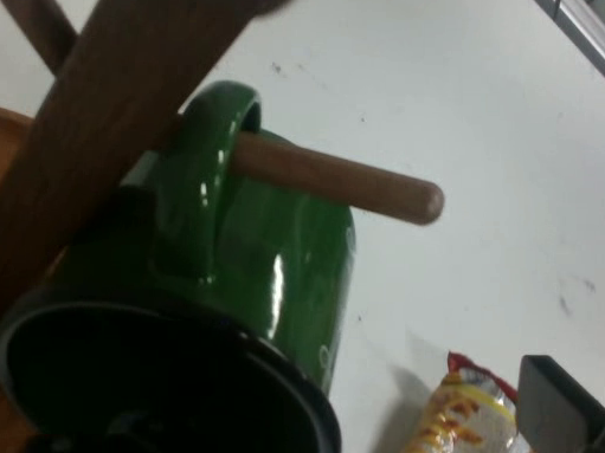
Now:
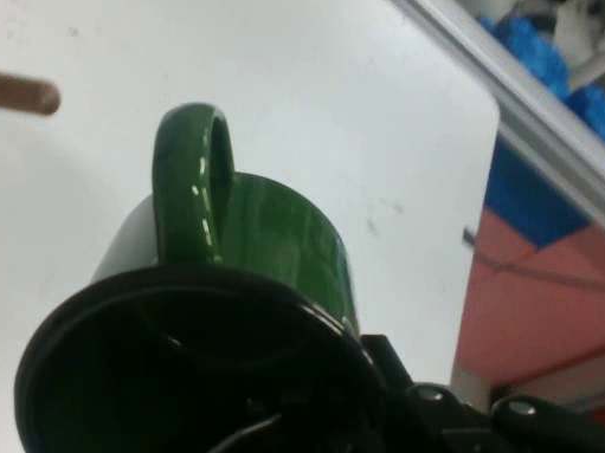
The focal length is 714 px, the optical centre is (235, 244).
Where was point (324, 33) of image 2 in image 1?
[517, 83]
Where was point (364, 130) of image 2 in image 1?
[555, 194]
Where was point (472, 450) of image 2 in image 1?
on the gripper
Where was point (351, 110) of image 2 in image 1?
[543, 170]
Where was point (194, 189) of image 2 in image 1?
moved
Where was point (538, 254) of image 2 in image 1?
out of view
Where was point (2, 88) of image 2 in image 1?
[388, 188]
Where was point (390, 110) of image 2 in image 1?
[581, 173]
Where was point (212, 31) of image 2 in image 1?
[409, 74]
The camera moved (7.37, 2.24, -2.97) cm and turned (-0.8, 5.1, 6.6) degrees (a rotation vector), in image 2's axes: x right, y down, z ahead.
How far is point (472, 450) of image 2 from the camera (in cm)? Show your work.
Match in image 1: it moves with the camera, so can't triangulate
Estimated depth ≈ 11.2 cm
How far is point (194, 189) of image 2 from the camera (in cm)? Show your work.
Match in image 1: it moved, so can't triangulate
Estimated depth ≈ 14.1 cm
